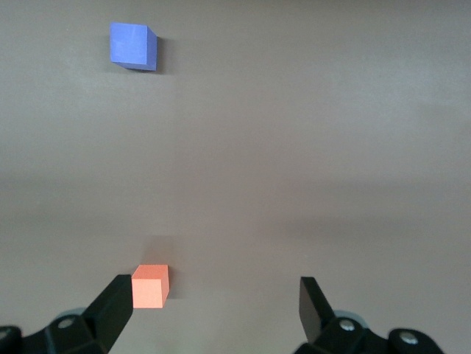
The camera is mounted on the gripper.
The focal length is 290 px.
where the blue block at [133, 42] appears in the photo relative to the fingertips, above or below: above
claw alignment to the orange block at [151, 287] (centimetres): 15.2 to the left, 19.3 down
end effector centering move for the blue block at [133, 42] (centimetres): 15.4 to the left, 24.3 up
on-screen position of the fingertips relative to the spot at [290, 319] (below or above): above
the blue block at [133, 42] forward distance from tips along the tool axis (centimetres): 32.6
